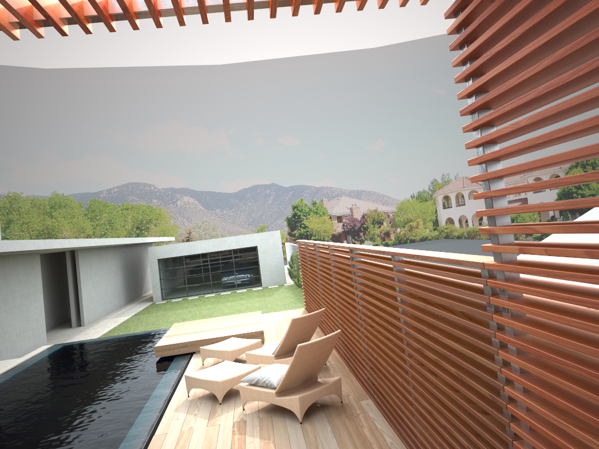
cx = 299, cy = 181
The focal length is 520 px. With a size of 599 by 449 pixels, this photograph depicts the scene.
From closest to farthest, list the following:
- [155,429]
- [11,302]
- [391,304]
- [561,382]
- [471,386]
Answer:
[561,382] < [471,386] < [391,304] < [155,429] < [11,302]

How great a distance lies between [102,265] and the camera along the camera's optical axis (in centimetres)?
2328

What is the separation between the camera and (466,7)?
100 inches

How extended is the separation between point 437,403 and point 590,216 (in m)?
12.6

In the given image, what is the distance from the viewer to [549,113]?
1872 millimetres

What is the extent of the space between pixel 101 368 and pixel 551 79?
369 inches

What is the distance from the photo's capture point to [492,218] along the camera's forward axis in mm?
2482

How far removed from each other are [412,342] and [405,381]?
63 cm

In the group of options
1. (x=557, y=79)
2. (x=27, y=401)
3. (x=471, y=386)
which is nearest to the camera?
(x=557, y=79)

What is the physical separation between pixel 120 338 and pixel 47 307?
32.7 feet

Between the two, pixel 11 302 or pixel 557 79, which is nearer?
pixel 557 79

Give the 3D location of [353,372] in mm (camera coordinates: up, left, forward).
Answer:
(-2568, -717, 6926)

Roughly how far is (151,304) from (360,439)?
22.3 m

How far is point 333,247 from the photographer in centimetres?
797

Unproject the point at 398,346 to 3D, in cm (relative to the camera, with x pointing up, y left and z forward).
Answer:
(-146, -88, 457)

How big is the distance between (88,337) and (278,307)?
6.35 metres

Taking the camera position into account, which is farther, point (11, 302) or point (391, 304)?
point (11, 302)

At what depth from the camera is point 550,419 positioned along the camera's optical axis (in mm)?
2113

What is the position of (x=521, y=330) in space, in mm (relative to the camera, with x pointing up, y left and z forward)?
(-655, -972, 2264)

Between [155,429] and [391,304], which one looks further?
[155,429]

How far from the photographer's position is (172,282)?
26453 mm

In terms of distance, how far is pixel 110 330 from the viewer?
59.7 feet

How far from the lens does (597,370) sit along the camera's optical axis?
1808mm
